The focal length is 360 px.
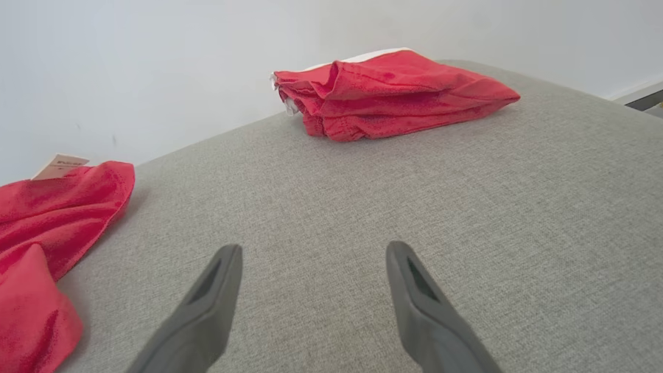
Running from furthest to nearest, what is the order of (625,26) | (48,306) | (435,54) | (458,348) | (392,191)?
1. (625,26)
2. (435,54)
3. (392,191)
4. (48,306)
5. (458,348)

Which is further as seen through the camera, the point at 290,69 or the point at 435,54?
the point at 435,54

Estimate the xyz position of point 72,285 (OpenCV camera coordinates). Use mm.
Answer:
(-171, 64, 225)

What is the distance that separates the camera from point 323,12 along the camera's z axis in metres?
0.58

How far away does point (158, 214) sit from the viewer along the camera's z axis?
27.8 centimetres

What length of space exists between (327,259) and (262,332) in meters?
0.05

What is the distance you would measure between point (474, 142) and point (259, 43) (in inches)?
16.02

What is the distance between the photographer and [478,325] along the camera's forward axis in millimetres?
148

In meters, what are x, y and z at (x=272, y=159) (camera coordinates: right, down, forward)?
(-0.050, -0.023, 0.316)

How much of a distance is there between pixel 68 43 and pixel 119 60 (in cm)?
6.3

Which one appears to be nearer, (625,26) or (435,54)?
(435,54)

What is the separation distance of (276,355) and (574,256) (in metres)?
0.15

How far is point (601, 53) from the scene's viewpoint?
0.75 m

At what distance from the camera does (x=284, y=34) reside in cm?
57.2

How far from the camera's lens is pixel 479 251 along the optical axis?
0.596 ft

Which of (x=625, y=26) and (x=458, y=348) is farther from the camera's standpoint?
(x=625, y=26)

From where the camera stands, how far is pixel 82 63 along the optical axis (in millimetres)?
509

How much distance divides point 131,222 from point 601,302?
0.30m

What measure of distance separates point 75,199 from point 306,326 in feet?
0.75

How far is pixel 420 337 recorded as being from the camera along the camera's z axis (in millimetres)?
77

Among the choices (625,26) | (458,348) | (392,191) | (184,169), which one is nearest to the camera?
(458,348)

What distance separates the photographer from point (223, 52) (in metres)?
0.56

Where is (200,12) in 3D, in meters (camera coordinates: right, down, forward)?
(-0.181, -0.236, 0.530)
